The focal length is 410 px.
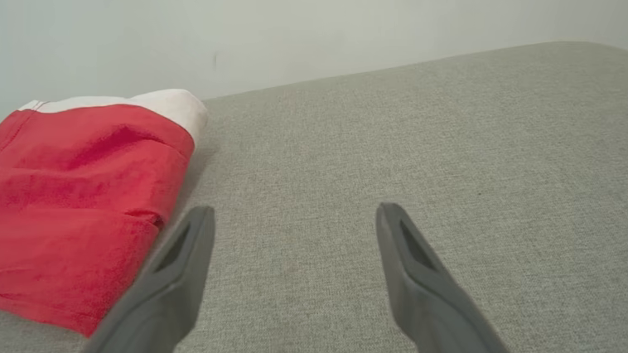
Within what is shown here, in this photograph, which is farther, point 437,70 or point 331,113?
point 437,70

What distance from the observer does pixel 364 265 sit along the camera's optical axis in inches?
8.30

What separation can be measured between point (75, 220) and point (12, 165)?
0.085m

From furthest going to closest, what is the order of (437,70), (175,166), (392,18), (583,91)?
(392,18) > (437,70) > (583,91) > (175,166)

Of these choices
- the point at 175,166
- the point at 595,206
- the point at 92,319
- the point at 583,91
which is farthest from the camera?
the point at 583,91

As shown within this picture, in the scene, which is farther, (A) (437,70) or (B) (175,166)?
(A) (437,70)

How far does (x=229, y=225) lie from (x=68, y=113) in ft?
0.499

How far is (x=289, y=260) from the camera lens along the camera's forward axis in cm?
22.0

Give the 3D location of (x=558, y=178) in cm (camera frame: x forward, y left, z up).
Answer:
(24.3, -14.8, -0.1)

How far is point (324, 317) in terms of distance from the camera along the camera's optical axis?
0.623 feet

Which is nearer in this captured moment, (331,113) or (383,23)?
(331,113)

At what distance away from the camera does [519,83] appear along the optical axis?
35.6cm

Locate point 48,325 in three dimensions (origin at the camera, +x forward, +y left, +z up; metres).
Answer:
(0.209, 0.144, -0.080)

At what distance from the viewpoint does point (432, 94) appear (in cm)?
35.8

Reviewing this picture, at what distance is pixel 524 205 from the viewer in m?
0.229

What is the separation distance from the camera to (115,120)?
268 mm

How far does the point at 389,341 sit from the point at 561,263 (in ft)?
0.310

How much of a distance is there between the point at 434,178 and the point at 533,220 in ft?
0.204

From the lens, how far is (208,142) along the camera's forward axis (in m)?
0.348

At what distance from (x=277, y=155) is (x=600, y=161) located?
0.698 ft

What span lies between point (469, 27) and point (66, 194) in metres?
0.544

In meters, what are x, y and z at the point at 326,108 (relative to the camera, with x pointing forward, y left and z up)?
(0.368, -0.012, 0.060)

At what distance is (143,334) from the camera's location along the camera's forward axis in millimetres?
70
